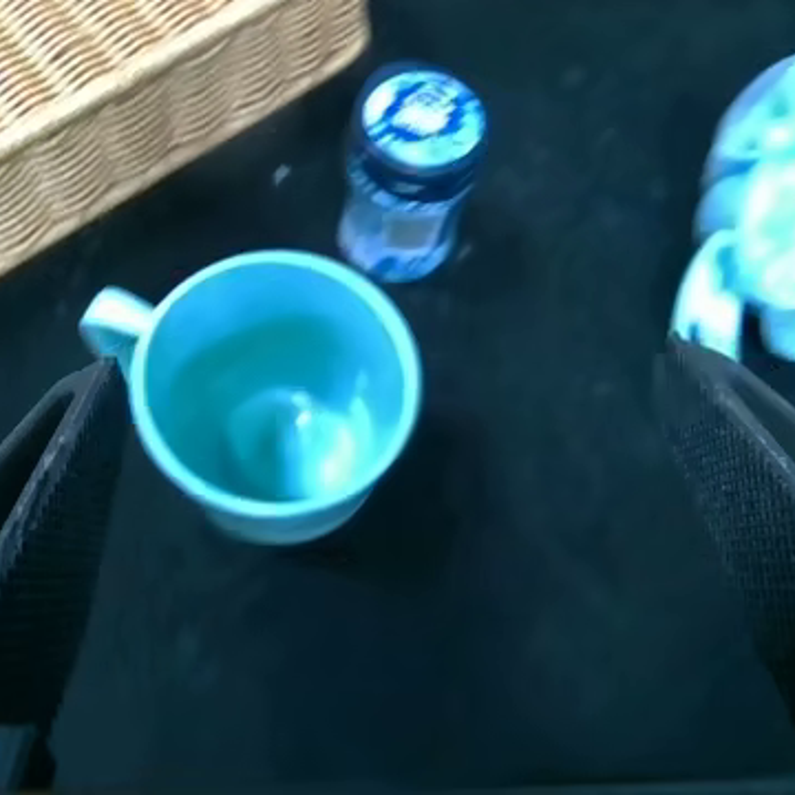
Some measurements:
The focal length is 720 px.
Query: If you cut the photo in half but wanted to keep the teal cup, which half would you keep, right or left?
Result: Left
Query: Which half of the photo could be discarded by mistake without losing the teal cup, left or right?
Result: Right
